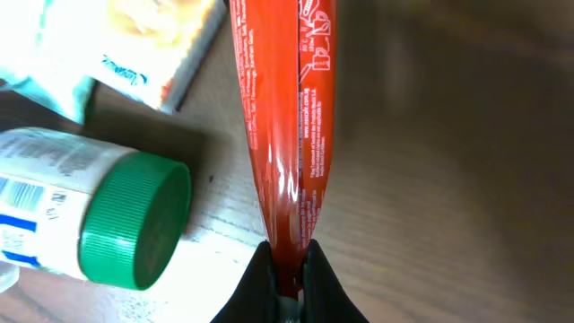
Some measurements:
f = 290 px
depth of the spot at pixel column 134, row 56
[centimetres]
The spot at pixel column 134, row 56 is at a depth of 14.8 cm.
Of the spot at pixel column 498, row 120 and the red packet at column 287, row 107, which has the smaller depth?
Depth-wise, of the spot at pixel column 498, row 120 and the red packet at column 287, row 107, the nearer is the red packet at column 287, row 107.
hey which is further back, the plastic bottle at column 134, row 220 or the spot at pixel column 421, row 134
Looking at the plastic bottle at column 134, row 220 and the spot at pixel column 421, row 134, the one further back is the spot at pixel column 421, row 134.
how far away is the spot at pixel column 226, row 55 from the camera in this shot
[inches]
Seen from the camera, the spot at pixel column 226, row 55 lies at a depth of 7.0 in.
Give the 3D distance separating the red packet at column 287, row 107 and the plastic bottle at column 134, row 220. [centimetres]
The vector from the red packet at column 287, row 107 to the plastic bottle at column 134, row 220 has a length of 8.6 cm.
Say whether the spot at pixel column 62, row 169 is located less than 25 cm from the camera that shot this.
yes
